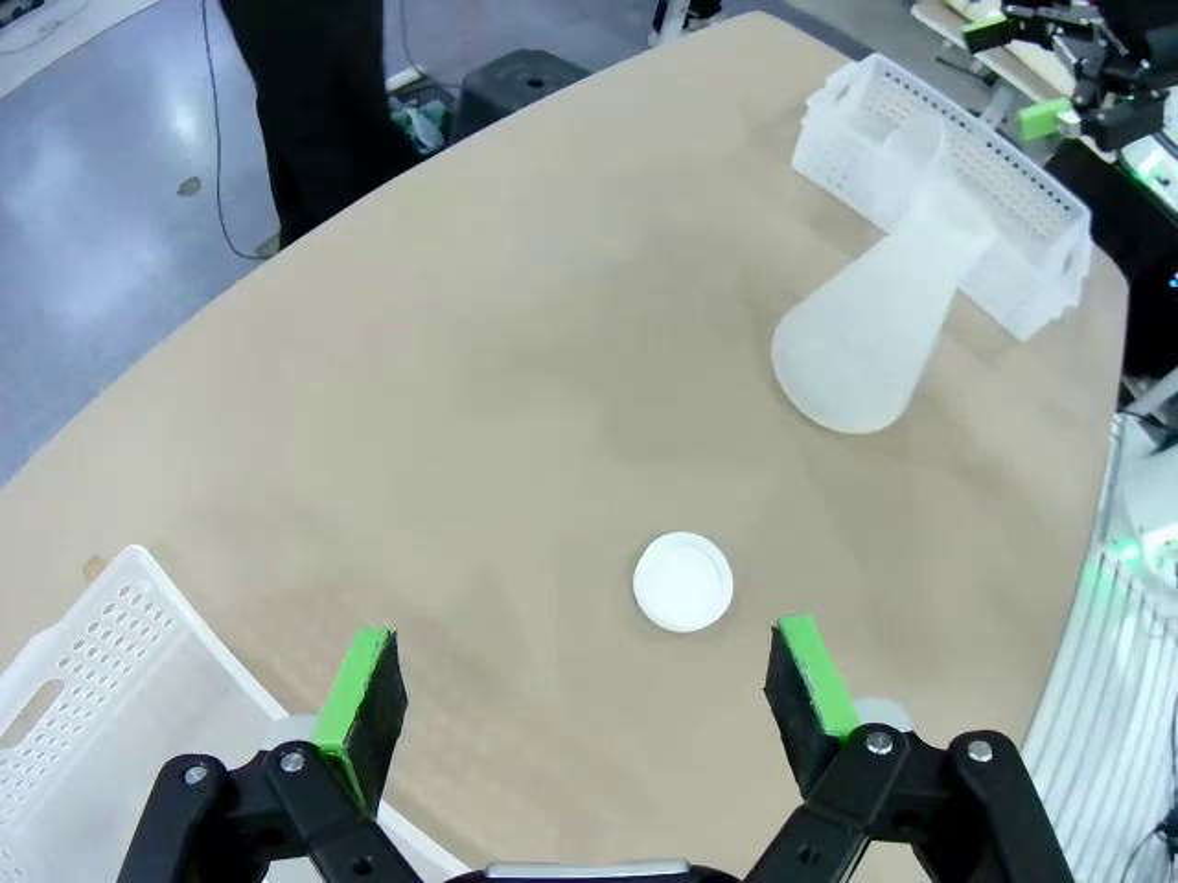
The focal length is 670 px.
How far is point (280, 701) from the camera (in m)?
0.29
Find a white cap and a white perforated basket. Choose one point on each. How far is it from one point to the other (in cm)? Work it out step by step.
White cap: at (681, 574), depth: about 35.1 cm
White perforated basket: at (1027, 276), depth: about 45.7 cm
Difference across the image: about 38.1 cm
Depth difference = 45.7 - 35.1 = 10.6 cm
Total distance = sqrt(difference across the image^2 + depth difference^2) = sqrt(38.1^2 + 10.6^2) = 39.5 cm
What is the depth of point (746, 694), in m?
0.33
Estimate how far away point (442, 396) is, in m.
0.38
